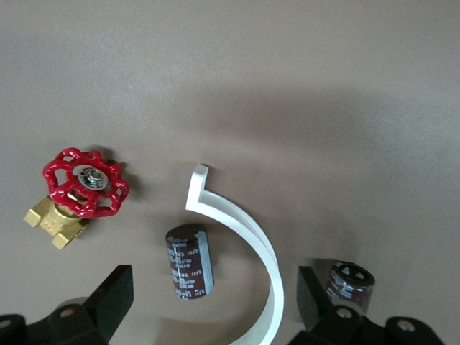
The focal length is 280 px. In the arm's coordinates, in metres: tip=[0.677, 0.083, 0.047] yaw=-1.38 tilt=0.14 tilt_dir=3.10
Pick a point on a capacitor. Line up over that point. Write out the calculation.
Capacitor: at (187, 240)
Where the gripper would land: (221, 240)
Offset right in the image: about -0.020 m
Offset up in the image: about 0.014 m
Image right, in the arm's axes = (cos(yaw), sin(yaw)) = (cos(-1.38), sin(-1.38)) = (0.190, -0.982)
Image up, in the arm's axes = (-sin(yaw), cos(yaw)) = (0.982, 0.190)
Move = offset right * image right + offset up * image up = -0.020 * (0.190, -0.982) + 0.014 * (0.982, 0.190) = (0.010, 0.022) m
Target = tip + move = (0.677, 0.083) + (0.010, 0.022) = (0.687, 0.105) m
Length of the move = sqrt(0.010^2 + 0.022^2) = 0.024 m
Already lined up (within 0.02 m)? 0.024 >= 0.02, so no
